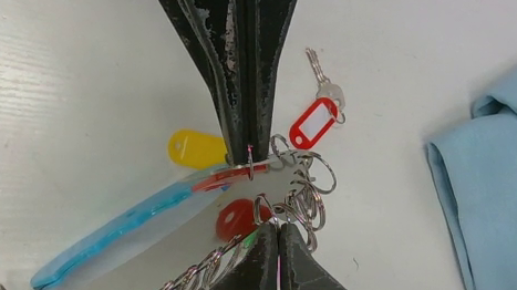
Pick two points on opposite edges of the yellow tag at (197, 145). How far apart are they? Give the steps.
Actual size ≈ 2.3 cm
Edges: (192, 167), (201, 133)
Size in the image = √((201 - 192)² + (167 - 133)²) = 35 px
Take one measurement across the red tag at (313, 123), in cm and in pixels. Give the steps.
Actual size ≈ 2.1 cm
Edges: (303, 114), (324, 133)
Size in the image = √((324 - 303)² + (133 - 114)²) = 28 px
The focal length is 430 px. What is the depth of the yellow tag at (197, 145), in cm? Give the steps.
Depth = focal length · actual size / size in the image = 430 · 2.3 / 35 = 28.3 cm
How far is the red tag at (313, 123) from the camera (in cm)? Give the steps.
Depth = focal length · actual size / size in the image = 430 · 2.1 / 28 = 32.2 cm
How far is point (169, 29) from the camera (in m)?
0.275
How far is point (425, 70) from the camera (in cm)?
38.8
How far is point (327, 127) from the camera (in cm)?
32.8
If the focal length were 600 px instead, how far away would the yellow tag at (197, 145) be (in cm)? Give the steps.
Depth = focal length · actual size / size in the image = 600 · 2.3 / 35 = 39.4 cm
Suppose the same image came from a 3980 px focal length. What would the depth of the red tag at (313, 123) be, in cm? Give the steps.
Depth = focal length · actual size / size in the image = 3980 · 2.1 / 28 = 298.5 cm
